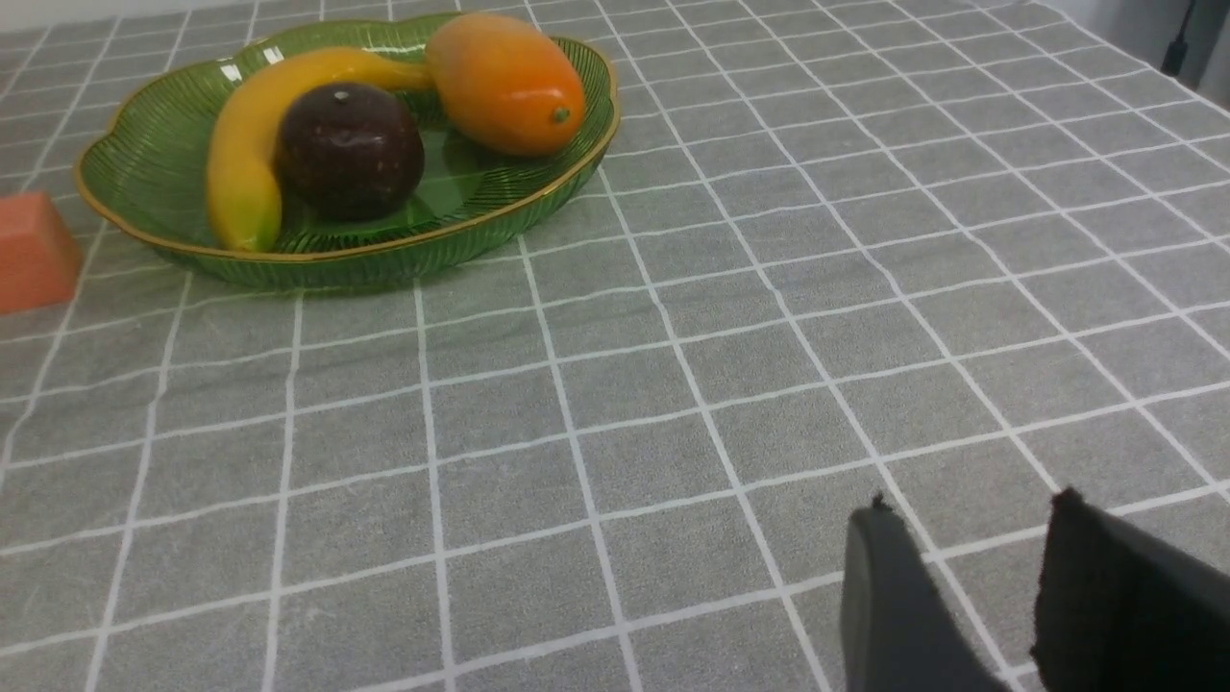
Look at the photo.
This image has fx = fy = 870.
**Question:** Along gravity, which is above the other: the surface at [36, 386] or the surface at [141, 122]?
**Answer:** the surface at [141, 122]

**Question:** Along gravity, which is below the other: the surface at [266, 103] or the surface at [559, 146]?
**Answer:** the surface at [559, 146]

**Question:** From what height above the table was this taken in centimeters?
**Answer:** 21.8 cm

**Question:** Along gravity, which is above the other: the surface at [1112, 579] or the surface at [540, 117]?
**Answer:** the surface at [1112, 579]

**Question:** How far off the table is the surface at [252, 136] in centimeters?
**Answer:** 4.0 cm

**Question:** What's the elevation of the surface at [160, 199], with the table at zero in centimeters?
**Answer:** 1.6 cm

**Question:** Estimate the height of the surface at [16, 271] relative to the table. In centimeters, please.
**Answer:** 2.3 cm

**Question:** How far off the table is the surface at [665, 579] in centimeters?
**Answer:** 0.0 cm

